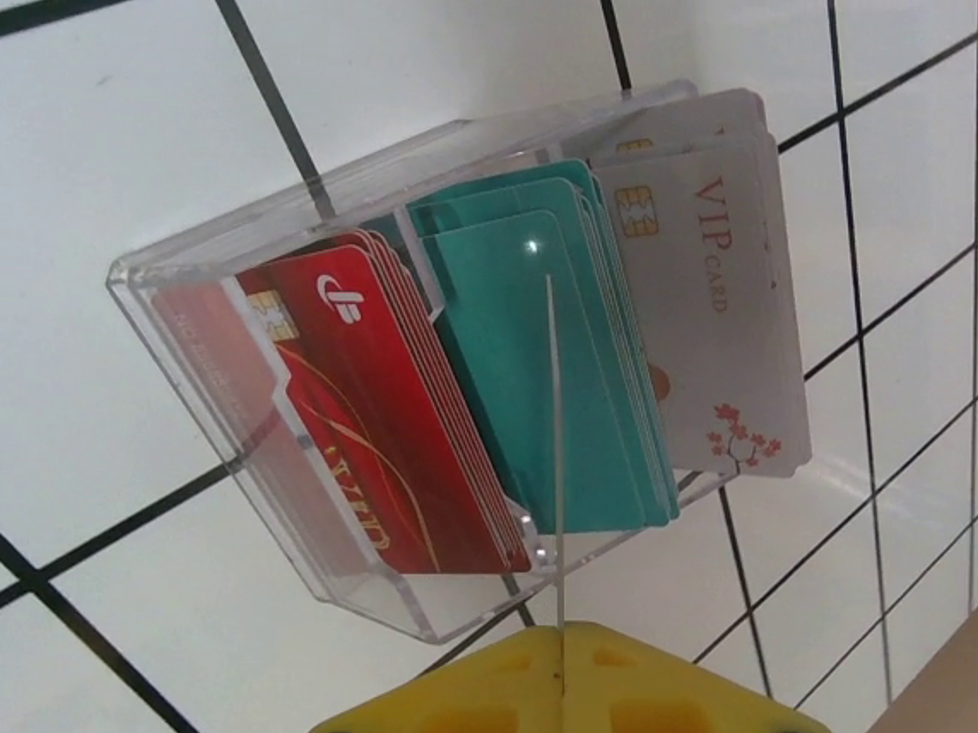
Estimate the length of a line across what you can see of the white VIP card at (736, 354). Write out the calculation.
True size ≈ 8.7 cm
Endpoints: (682, 144), (767, 473)
Size in pixels = sqrt((767 - 682)^2 + (473 - 144)^2) = 340 px
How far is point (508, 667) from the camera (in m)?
0.08
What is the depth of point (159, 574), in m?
0.17
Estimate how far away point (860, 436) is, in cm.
33.7
